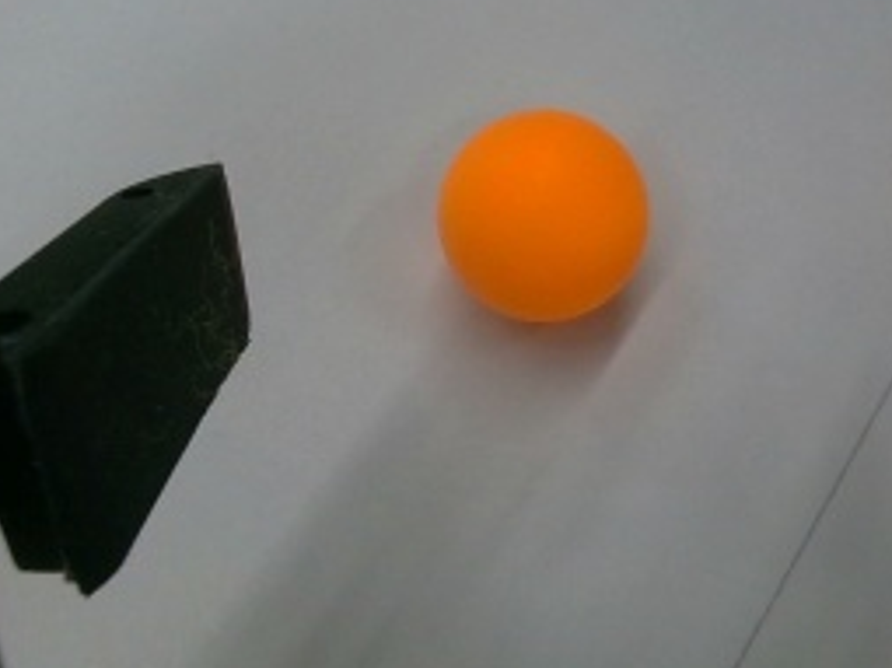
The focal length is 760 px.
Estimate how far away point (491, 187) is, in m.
0.128
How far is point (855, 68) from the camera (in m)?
0.192
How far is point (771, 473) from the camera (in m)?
0.148
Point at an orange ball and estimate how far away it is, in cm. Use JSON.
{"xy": [543, 211], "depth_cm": 12.7}
